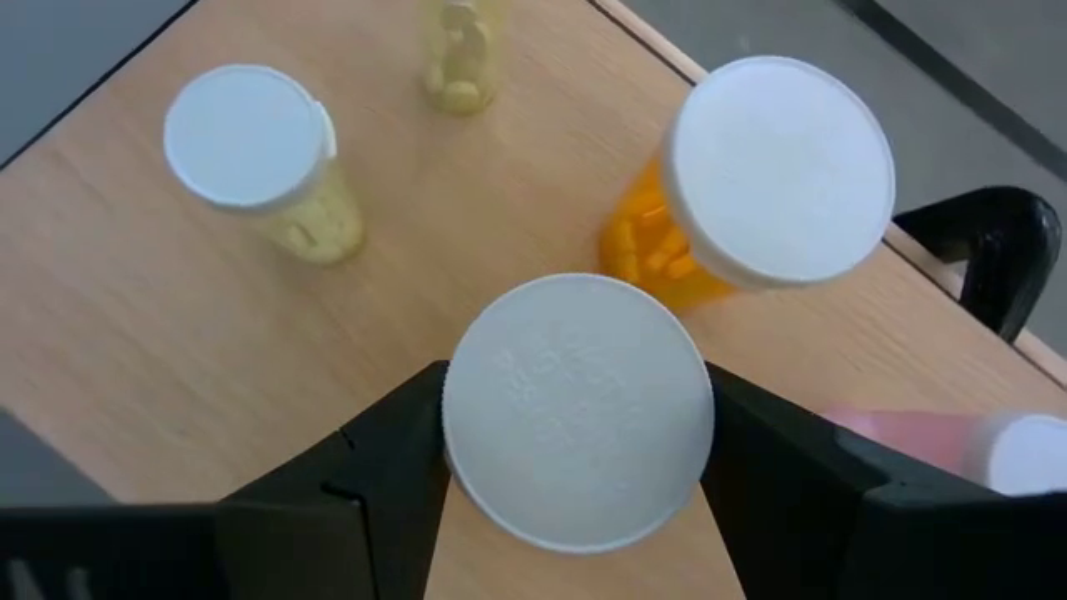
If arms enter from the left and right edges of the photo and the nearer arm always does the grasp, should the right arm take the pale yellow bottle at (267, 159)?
no
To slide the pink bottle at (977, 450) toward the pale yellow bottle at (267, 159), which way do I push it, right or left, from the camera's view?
left
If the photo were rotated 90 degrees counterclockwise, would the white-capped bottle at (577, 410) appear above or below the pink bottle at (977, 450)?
below
